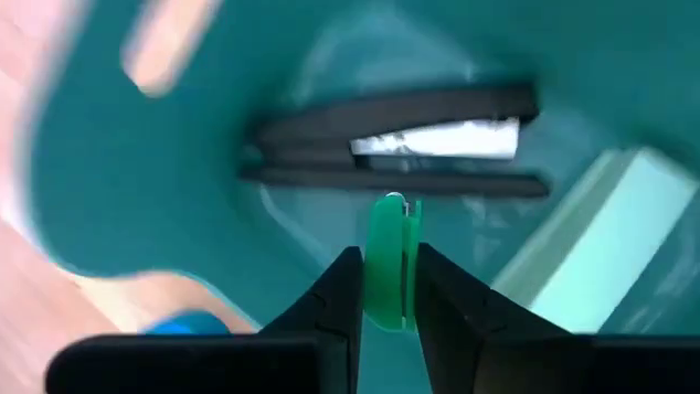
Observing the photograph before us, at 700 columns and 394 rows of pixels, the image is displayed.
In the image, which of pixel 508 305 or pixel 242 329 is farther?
pixel 242 329

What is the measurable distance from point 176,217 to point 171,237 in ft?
0.038

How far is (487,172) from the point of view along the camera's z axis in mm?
184

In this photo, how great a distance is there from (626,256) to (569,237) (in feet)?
0.071

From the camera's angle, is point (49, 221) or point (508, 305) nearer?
point (508, 305)

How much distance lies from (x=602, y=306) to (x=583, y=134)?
91 millimetres

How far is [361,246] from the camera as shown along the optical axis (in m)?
0.214

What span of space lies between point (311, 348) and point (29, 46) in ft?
1.161

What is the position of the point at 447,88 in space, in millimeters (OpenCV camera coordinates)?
(48, -53, 175)

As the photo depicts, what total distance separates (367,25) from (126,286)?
0.240m

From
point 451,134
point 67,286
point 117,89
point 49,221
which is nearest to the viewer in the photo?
point 49,221

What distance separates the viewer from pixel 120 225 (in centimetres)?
14.3

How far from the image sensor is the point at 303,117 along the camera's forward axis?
0.621 ft

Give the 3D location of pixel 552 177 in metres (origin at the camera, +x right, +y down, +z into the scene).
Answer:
(0.108, -0.011, 0.189)

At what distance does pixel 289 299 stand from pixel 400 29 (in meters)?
0.162

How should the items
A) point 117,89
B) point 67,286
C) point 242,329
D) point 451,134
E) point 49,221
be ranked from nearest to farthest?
point 49,221
point 117,89
point 451,134
point 242,329
point 67,286

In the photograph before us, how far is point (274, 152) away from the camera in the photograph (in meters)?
0.197

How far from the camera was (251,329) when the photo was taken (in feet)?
0.762

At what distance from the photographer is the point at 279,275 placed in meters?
0.192

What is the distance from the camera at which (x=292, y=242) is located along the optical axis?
0.728 feet

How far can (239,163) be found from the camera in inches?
8.34

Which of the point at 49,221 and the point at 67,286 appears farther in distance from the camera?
the point at 67,286

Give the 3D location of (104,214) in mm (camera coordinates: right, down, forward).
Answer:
(-97, 7, 139)
